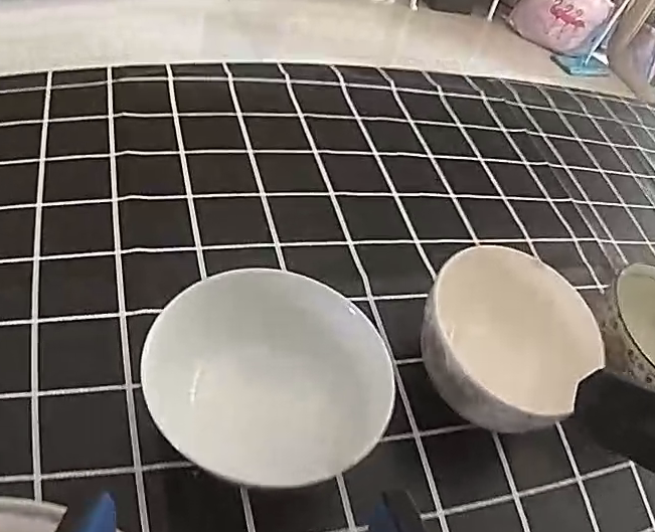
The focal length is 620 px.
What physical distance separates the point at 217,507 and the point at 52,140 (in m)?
0.288

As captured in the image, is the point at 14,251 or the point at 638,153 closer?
the point at 14,251

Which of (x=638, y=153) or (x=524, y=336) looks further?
(x=638, y=153)

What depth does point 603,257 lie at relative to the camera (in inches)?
18.84

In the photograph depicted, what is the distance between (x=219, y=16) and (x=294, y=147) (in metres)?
1.139

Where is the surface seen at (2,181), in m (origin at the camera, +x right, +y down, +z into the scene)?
(-0.216, -0.062, 0.373)

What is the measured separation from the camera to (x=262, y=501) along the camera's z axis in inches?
11.10

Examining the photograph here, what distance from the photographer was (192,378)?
0.928ft

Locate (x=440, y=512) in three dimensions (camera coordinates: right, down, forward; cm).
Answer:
(6.2, 12.6, 30.1)

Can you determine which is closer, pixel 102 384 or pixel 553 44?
pixel 102 384

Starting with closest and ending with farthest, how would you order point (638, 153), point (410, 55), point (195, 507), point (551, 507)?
point (195, 507) → point (551, 507) → point (638, 153) → point (410, 55)

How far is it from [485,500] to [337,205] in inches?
8.66

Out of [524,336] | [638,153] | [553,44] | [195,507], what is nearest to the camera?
[195,507]

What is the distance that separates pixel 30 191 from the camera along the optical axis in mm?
373

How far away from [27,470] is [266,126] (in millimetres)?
312

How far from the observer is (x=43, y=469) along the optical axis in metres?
0.261

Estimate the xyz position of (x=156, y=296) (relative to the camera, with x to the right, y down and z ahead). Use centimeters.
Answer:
(-9.8, 1.7, 34.4)

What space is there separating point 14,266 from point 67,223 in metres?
0.046

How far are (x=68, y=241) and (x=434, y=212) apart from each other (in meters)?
0.257

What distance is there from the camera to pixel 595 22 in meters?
1.726

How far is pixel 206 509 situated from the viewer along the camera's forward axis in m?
0.272

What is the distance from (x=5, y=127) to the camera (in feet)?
1.338

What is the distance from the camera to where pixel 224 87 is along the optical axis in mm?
492
